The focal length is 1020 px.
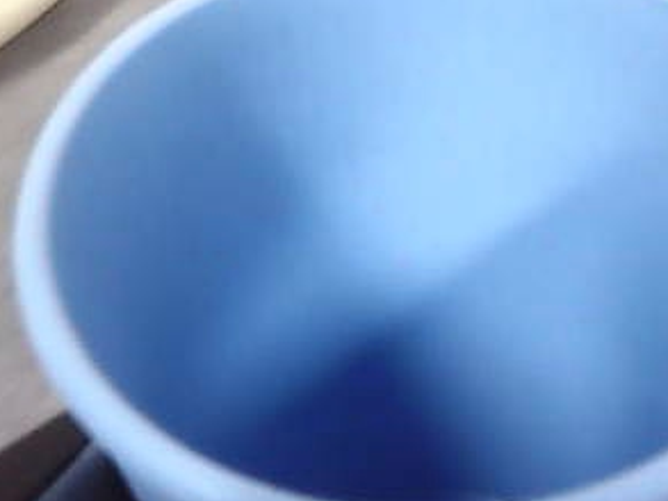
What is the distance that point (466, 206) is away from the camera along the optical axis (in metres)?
0.135

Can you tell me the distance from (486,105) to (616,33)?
0.021 meters

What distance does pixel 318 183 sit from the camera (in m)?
0.130

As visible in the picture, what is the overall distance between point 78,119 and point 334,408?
0.073 metres

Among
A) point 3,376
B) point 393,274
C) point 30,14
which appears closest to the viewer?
point 393,274

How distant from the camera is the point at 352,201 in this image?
13.4 cm

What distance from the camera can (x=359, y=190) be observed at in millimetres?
133

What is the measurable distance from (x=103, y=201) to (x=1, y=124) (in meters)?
0.187

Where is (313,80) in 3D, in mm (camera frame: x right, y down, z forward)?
(-2, -20, 121)

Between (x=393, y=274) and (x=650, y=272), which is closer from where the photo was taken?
(x=650, y=272)

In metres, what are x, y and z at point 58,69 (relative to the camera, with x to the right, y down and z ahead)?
(-0.074, -0.050, 0.287)

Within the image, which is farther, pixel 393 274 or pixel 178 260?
pixel 393 274

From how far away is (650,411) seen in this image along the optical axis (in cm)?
12.6

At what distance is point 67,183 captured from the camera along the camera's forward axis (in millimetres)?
93

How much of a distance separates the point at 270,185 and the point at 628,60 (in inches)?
1.78

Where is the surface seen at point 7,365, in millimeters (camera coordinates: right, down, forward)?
(-68, 24, 226)

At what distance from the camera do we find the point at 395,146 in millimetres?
130

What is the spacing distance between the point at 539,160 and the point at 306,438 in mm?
56

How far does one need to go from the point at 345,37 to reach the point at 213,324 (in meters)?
0.038

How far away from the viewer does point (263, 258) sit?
13.1 centimetres

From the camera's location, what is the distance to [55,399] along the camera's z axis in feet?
0.723

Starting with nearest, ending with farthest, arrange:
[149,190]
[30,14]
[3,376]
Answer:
[149,190] < [3,376] < [30,14]

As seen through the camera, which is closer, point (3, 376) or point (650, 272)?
point (650, 272)
